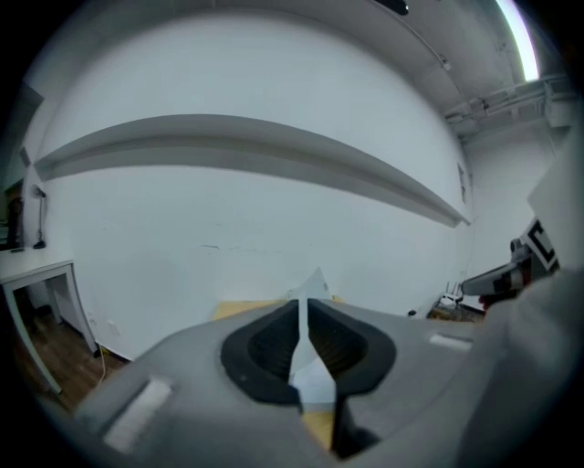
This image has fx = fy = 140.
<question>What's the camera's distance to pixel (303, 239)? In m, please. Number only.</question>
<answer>0.639</answer>
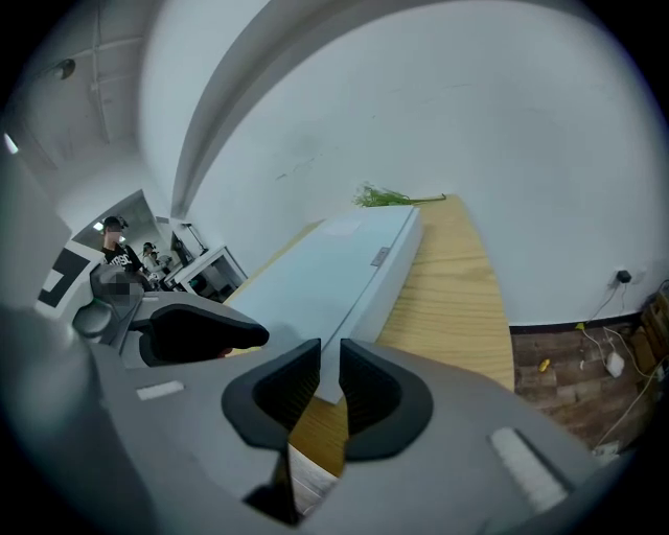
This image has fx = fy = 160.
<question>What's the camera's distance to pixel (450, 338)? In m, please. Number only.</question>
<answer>0.130</answer>
